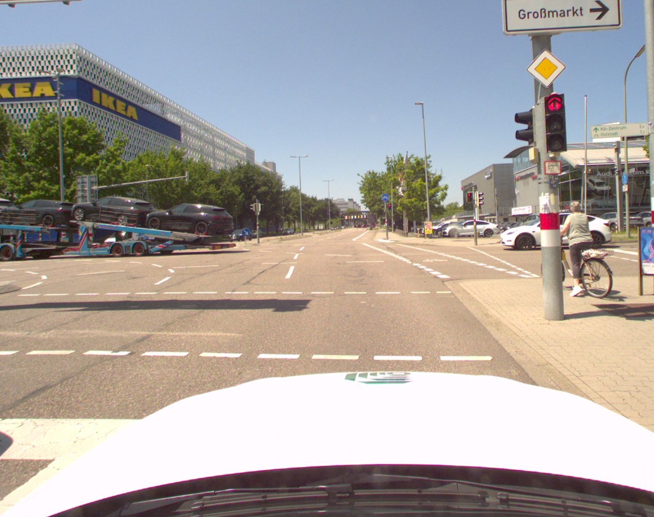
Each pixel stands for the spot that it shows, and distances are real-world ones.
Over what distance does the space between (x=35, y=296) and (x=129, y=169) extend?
49.1 meters

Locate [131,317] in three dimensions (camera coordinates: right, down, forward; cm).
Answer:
(-305, 89, 700)

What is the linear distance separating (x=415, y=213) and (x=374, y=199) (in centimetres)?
3453

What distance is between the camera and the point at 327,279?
10.6m

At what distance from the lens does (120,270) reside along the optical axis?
15.6 metres

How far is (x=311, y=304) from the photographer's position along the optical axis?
7555 millimetres

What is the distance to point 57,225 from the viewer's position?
2526cm

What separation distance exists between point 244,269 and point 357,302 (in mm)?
6700

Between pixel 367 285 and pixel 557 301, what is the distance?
405 centimetres

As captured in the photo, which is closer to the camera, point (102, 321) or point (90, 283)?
point (102, 321)

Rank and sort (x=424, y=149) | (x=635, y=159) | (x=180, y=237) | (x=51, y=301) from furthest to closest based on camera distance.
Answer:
(x=635, y=159), (x=424, y=149), (x=180, y=237), (x=51, y=301)

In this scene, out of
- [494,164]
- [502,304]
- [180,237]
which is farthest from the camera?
[494,164]

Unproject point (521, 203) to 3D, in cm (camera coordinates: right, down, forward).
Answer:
(2947, -815, 5745)

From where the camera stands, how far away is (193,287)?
33.0 feet

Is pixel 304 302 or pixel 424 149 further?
pixel 424 149

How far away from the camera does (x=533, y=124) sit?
18.8ft

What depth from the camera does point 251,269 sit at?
1375cm

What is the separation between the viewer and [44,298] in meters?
9.42

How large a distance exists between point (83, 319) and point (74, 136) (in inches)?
1965

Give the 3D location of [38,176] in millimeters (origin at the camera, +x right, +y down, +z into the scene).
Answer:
(-30238, -8787, 46210)

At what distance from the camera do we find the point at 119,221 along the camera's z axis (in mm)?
23676

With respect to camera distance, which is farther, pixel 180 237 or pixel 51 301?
pixel 180 237

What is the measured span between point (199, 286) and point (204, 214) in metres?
13.0
